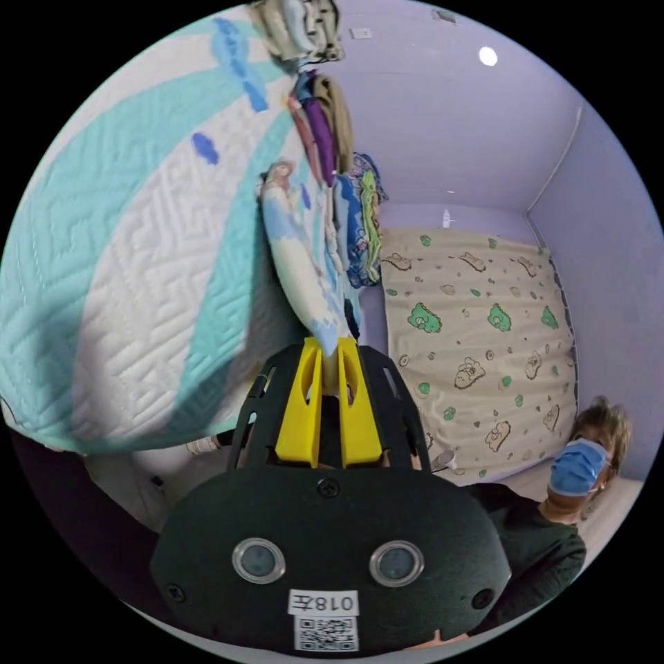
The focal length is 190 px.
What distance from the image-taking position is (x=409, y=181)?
71.64 inches

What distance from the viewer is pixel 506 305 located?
154.9 cm

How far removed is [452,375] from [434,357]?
0.807 ft

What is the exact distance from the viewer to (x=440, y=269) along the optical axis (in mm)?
1764

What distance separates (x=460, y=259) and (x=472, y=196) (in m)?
1.202

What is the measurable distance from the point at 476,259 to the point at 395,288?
105.5 centimetres

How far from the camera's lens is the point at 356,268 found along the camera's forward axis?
161.6 centimetres

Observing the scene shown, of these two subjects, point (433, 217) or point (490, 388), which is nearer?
point (490, 388)

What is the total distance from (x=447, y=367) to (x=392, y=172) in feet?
7.348

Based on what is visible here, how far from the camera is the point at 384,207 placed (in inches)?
82.81

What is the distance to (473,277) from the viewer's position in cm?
167.7

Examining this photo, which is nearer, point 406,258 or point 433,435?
point 433,435

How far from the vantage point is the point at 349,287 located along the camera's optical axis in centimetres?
181.7

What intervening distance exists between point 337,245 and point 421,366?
1.303 metres

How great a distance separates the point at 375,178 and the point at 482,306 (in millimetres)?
1790

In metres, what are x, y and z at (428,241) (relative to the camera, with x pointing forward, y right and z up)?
(1.863, 1.050, 1.075)

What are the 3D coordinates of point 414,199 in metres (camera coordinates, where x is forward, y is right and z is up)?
(2.084, 1.077, 1.857)

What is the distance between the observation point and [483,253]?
1.702m

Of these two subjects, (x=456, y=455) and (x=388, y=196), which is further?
(x=388, y=196)

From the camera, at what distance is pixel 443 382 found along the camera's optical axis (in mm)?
1609

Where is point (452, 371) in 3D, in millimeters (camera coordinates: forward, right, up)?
(1596, 1092, -308)
